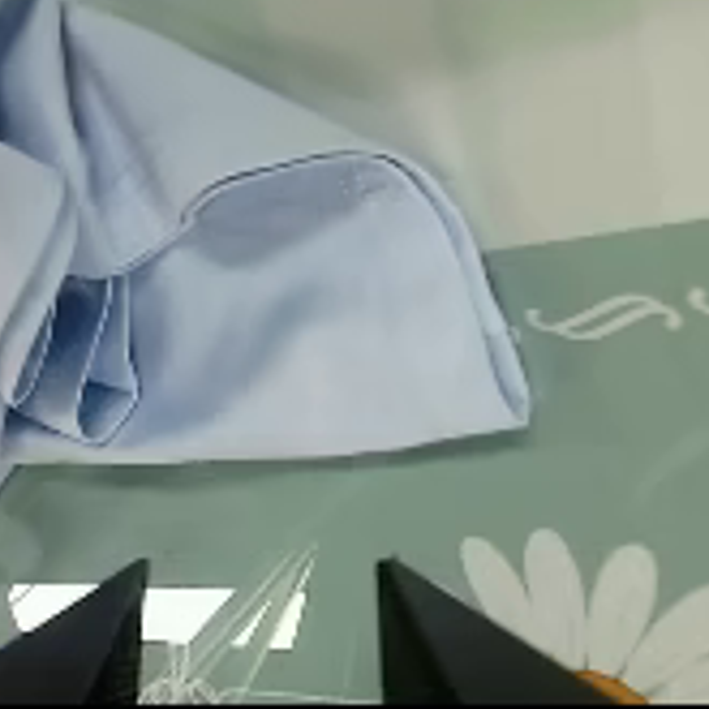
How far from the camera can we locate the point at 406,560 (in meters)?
0.278

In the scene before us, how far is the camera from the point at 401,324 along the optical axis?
249 mm

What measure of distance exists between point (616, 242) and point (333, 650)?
155 millimetres

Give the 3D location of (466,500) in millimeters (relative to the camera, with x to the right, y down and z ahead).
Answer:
(29, 39, 264)

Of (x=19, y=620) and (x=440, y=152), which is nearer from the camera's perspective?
(x=440, y=152)

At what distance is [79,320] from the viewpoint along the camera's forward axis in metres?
0.267

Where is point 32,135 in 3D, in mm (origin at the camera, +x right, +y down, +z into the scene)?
(-85, -58, 256)

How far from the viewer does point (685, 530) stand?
0.244 metres

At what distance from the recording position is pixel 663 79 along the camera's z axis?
0.678ft

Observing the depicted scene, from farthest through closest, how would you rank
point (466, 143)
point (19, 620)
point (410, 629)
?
point (19, 620) → point (466, 143) → point (410, 629)

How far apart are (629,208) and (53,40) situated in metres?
0.147

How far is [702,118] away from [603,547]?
4.19 inches

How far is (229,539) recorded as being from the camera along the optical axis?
11.95 inches

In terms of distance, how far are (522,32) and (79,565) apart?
0.748ft

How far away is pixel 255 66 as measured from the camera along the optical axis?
0.237m

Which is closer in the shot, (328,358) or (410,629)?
(410,629)

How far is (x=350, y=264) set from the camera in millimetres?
250

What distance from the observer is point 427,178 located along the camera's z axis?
9.16 inches

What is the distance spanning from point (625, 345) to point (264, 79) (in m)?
0.105

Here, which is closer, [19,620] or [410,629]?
[410,629]

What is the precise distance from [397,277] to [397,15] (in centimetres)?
6.1

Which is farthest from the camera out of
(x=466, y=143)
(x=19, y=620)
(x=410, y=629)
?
(x=19, y=620)

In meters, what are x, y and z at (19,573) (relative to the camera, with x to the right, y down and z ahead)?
(-0.123, 0.081, 0.351)
